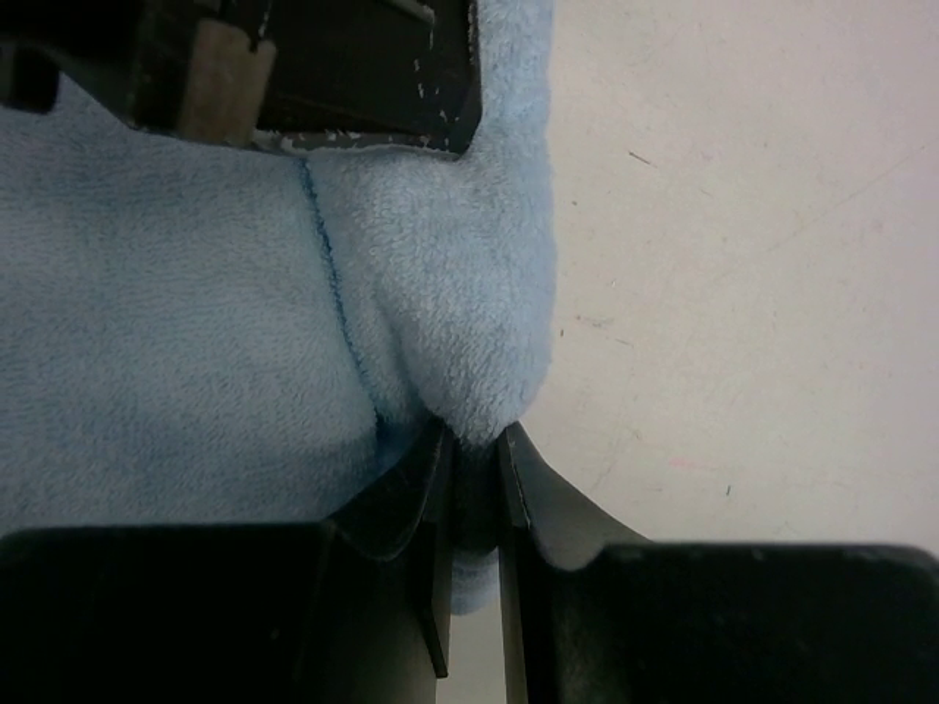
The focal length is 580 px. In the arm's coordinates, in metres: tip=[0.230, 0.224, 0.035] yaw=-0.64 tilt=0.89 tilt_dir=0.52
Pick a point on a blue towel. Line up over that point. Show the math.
Blue towel: at (239, 329)
Going straight down, the gripper lands at: (435, 413)
Error right in the picture ~ -0.054 m
Error up in the picture ~ 0.026 m
Picture right, in the arm's axes = (cos(yaw), sin(yaw)) = (cos(-0.64), sin(-0.64)) = (0.802, -0.597)
Picture up, in the arm's axes = (-sin(yaw), cos(yaw)) = (0.597, 0.802)
Move = error right * picture right + error up * picture up = -0.054 * (0.802, -0.597) + 0.026 * (0.597, 0.802) = (-0.028, 0.053) m
Target = tip + move = (0.230, 0.224) + (-0.028, 0.053) = (0.202, 0.277) m
Distance to move = sqrt((-0.028)**2 + 0.053**2) = 0.060 m
Already lined up (within 0.02 m)? 0.060 >= 0.02, so no
